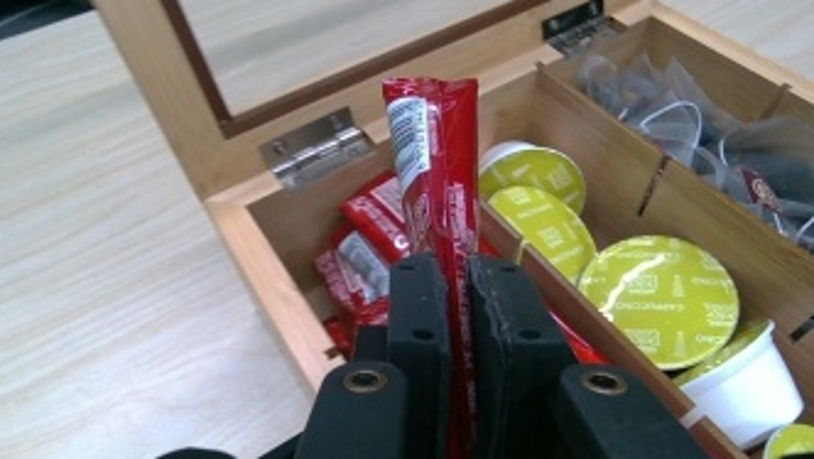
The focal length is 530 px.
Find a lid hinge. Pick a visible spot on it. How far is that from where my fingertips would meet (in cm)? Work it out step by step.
Where the fingertips would meet: pixel (452, 308), depth ≈ 11.4 cm
Lid hinge: pixel (305, 155), depth ≈ 20.2 cm
Forward = object depth - fingertip depth = 20.2 - 11.4 = 8.8 cm
Right of the fingertips ≈ -4.8 cm
Down from the fingertips ≈ -5.2 cm
Straight-line distance = √(forward² + right² + down²) = √(8.8² + (-4.8)² + (-5.2)²) = 11.3 cm
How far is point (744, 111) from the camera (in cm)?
22.7
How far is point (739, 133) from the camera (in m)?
0.21
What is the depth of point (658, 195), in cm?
20.2
